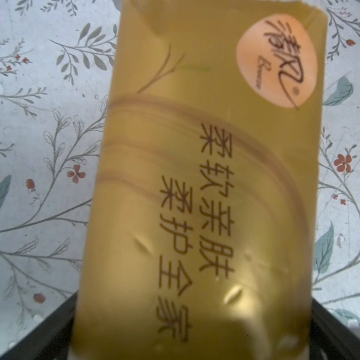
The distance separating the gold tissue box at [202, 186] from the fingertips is 6.3 centimeters.
